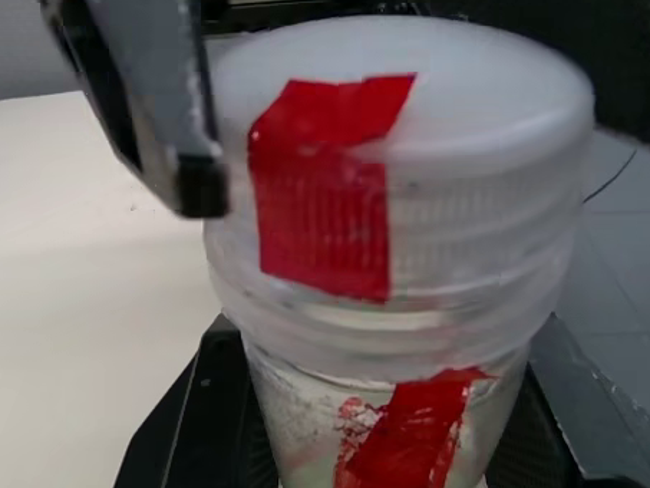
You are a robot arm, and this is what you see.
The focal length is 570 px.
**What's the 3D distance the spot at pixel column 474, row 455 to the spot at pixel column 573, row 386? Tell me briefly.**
Roughly 0.013 meters.

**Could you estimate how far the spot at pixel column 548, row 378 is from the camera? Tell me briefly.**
Looks like 0.063 meters.

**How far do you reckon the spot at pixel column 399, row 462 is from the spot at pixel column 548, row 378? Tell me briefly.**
Close to 0.020 meters.

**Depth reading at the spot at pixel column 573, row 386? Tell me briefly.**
Around 0.062 meters.

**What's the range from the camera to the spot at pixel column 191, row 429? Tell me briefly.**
Approximately 0.060 meters.

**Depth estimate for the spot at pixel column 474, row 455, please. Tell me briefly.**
Looks like 0.063 meters.

